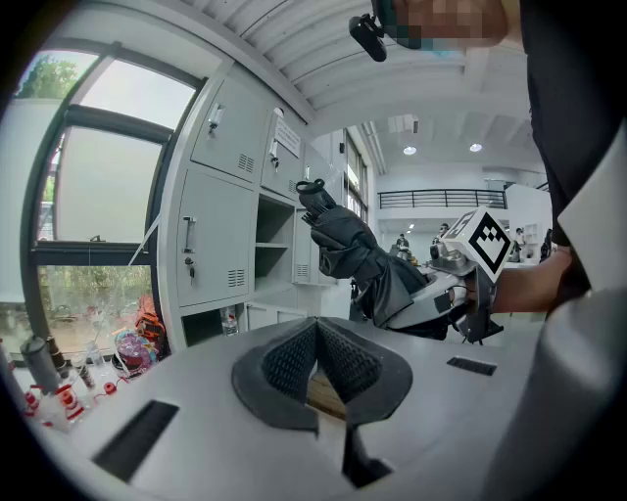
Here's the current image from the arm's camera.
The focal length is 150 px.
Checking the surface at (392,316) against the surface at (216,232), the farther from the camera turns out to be the surface at (216,232).
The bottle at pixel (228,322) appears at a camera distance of 0.55 m.
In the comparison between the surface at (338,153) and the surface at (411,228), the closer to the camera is the surface at (338,153).
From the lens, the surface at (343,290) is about 1.48 m away.
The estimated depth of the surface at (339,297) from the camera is 1.41 m.
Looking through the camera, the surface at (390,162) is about 5.62 m away.
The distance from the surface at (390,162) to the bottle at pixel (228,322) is 7.56 m.
